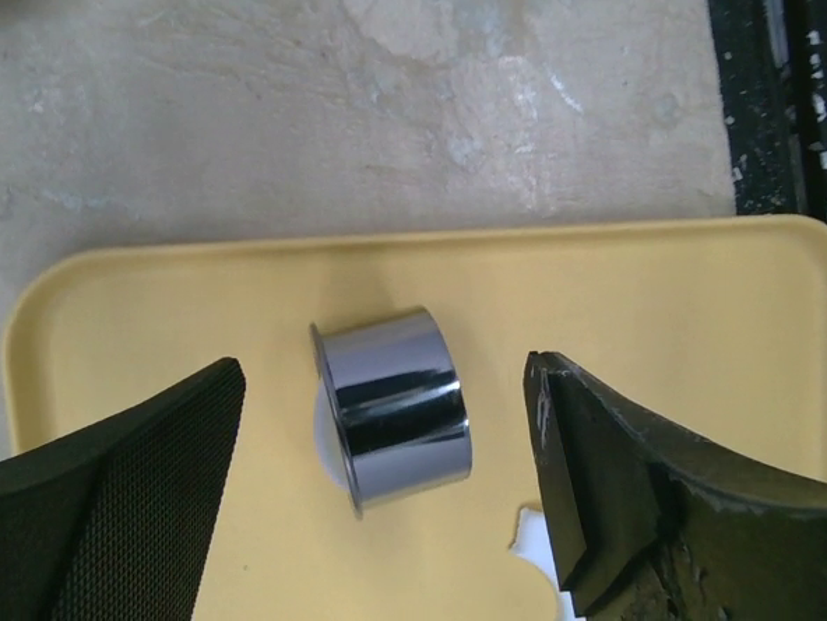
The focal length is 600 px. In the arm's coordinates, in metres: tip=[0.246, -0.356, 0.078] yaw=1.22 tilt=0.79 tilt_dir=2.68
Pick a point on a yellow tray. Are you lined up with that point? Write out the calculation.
Yellow tray: at (706, 312)
Spot straight below the gripper: (376, 365)
Gap right in the picture: about 0.130 m
Gap up in the picture: about 0.012 m
Picture right, in the arm's axes = (cos(yaw), sin(yaw)) = (cos(1.22), sin(1.22)) = (0.344, 0.939)
Picture up, in the arm's axes = (-sin(yaw), cos(yaw)) = (-0.939, 0.344)
Move = gap right * picture right + gap up * picture up = 0.130 * (0.344, 0.939) + 0.012 * (-0.939, 0.344) = (0.033, 0.126) m
New position = tip + move = (0.246, -0.356) + (0.033, 0.126) = (0.279, -0.230) m
Length of the move = sqrt(0.033^2 + 0.126^2) = 0.130 m
Lined up (within 0.02 m)? 0.130 >= 0.02, so no
